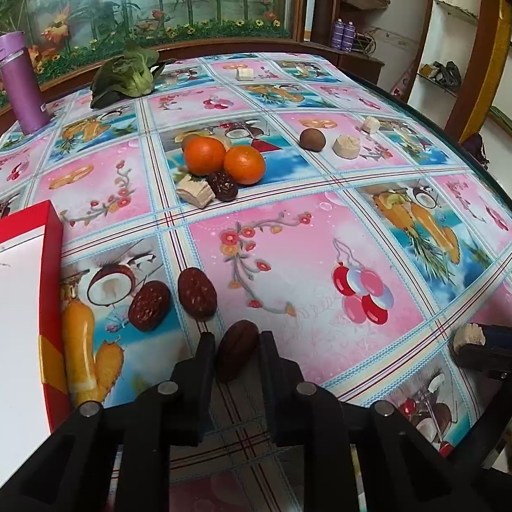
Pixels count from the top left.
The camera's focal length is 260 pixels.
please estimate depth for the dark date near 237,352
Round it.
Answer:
12 cm
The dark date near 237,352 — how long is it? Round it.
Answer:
3 cm
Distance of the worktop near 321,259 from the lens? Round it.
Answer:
16 cm
